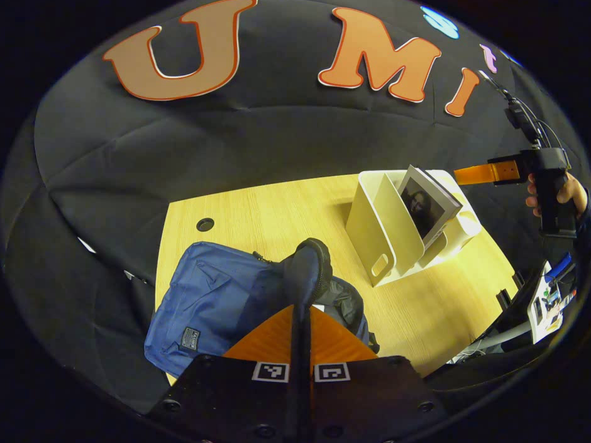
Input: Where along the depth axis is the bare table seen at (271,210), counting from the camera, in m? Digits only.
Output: 0.628
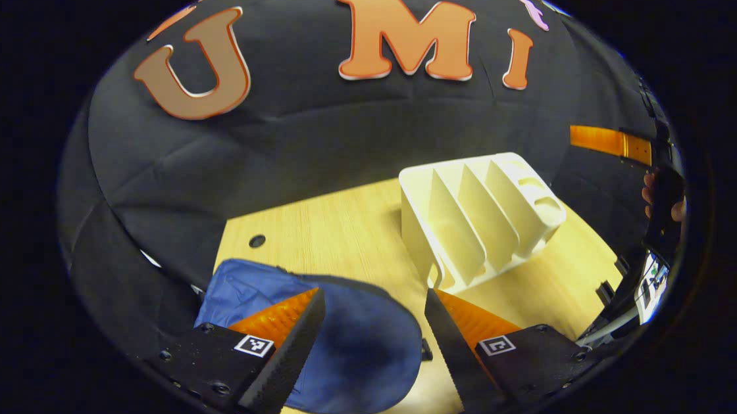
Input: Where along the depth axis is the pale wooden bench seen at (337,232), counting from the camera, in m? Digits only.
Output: 0.583
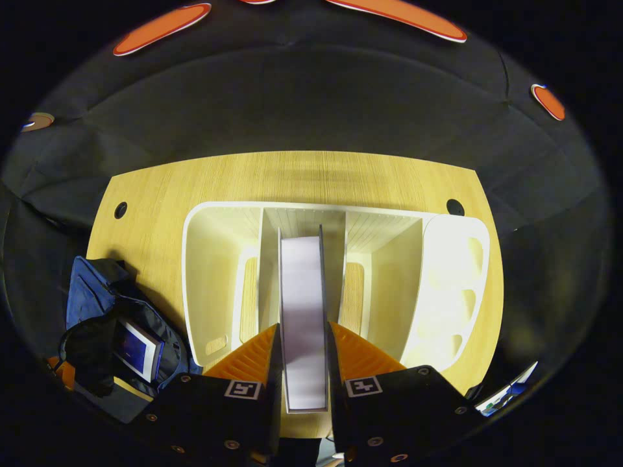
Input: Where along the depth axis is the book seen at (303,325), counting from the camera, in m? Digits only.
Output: 0.134
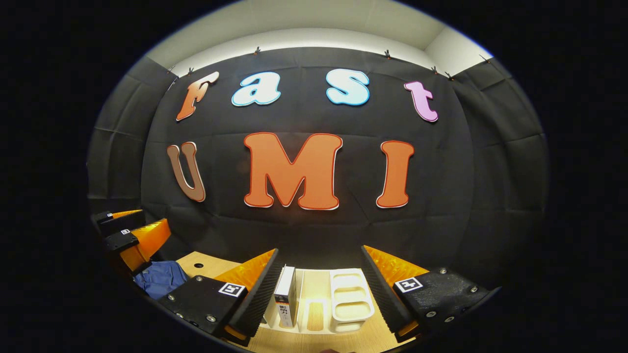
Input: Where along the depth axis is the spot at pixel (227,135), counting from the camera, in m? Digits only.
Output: 0.526
